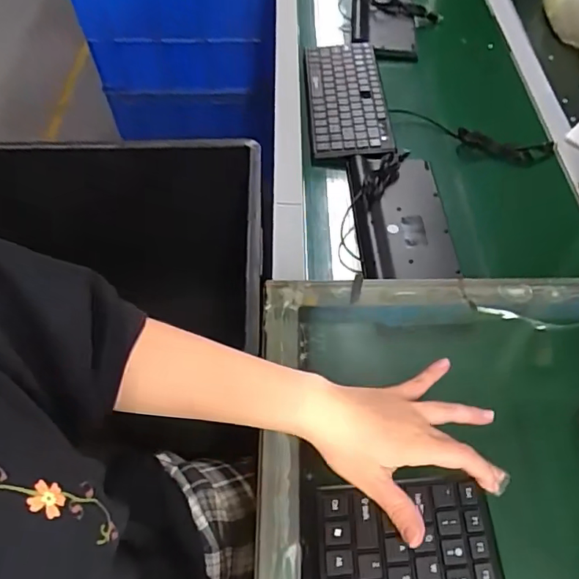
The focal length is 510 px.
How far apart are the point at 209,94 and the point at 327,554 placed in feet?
4.661

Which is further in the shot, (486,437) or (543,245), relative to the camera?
(543,245)

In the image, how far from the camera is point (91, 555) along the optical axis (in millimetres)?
240

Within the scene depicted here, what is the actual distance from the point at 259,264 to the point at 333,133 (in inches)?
9.97

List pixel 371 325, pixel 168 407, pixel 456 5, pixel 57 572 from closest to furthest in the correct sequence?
pixel 57 572
pixel 168 407
pixel 371 325
pixel 456 5

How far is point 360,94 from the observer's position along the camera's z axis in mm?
838

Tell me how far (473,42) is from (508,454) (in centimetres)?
90.2

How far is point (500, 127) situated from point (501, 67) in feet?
0.402

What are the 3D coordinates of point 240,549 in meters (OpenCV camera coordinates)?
(-0.052, 0.281, 0.528)

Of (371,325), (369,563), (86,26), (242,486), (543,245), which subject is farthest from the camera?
(86,26)

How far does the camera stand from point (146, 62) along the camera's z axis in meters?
1.453

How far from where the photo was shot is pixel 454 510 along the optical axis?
0.328 meters

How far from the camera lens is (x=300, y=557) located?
0.343 meters

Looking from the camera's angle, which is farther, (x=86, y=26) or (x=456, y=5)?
(x=86, y=26)

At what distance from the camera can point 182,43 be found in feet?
4.735

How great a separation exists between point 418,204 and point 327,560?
1.657ft

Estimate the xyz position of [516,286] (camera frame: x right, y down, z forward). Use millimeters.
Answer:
(229, -3, 486)

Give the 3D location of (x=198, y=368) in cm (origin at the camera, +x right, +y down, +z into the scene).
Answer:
(-6.4, 5.9, 37.7)

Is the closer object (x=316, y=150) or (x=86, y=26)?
(x=316, y=150)

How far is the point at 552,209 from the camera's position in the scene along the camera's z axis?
71.6 cm

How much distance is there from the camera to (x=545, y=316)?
0.466 m

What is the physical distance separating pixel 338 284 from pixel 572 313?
23.2 cm

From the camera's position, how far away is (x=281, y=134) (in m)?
1.509
